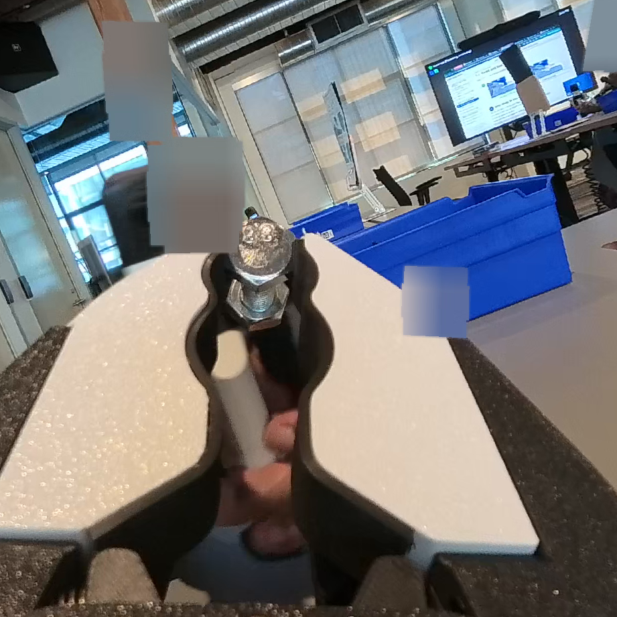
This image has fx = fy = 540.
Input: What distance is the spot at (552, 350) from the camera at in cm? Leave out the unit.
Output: 40.9
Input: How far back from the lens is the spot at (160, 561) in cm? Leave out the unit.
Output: 7.4
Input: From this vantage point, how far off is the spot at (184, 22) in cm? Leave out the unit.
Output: 442.6
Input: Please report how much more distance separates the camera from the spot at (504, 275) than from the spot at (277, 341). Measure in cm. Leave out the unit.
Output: 28.1
